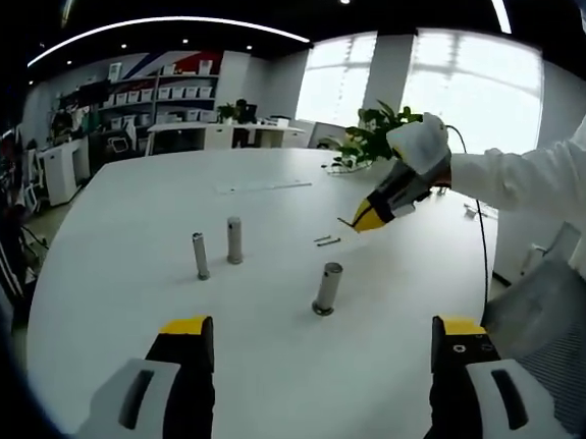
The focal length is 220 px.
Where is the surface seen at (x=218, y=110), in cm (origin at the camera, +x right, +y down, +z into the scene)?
(-124.6, -175.1, 303.3)

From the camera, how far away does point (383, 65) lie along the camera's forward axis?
88.81 inches

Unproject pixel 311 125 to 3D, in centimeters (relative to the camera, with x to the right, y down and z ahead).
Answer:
(30.9, -175.9, 376.8)

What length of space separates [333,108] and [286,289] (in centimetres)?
372.1

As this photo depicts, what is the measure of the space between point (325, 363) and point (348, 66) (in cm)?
393.6

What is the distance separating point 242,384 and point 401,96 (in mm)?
3025

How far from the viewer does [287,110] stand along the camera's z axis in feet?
14.280

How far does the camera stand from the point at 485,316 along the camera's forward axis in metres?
0.226

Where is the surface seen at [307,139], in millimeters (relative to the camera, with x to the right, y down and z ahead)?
(224, -1393, 3547)

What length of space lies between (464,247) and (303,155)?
2.968ft

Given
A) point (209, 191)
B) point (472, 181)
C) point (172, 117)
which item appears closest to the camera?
point (472, 181)

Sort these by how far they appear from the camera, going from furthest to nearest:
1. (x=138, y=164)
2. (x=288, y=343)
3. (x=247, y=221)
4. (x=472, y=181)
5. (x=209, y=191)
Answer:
1. (x=138, y=164)
2. (x=209, y=191)
3. (x=247, y=221)
4. (x=472, y=181)
5. (x=288, y=343)

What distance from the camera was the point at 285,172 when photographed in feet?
2.508

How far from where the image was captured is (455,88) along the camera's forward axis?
160.9 centimetres

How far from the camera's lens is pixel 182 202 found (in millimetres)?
451

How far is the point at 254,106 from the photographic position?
11.420 ft

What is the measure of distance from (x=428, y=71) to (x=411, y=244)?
2745 millimetres

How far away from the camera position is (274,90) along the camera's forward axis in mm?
4649

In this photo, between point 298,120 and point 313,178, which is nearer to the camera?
point 313,178

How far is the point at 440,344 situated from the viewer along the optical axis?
65 millimetres

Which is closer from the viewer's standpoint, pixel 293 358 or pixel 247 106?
pixel 293 358

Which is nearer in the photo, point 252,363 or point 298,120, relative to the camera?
point 252,363

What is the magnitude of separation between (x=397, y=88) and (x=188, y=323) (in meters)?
3.076
